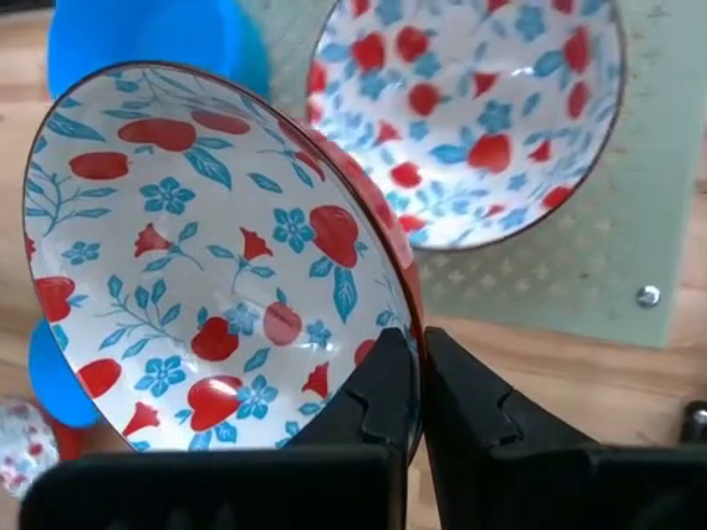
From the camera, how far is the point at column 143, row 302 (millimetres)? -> 159 mm
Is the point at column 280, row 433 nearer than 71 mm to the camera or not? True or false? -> false
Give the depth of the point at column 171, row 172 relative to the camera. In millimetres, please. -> 141 mm
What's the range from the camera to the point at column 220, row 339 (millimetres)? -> 161 mm
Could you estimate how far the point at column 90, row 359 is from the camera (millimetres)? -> 152 mm
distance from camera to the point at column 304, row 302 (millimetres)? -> 148 mm
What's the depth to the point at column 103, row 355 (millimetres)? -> 154 mm
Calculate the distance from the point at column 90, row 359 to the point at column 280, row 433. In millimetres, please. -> 65 mm
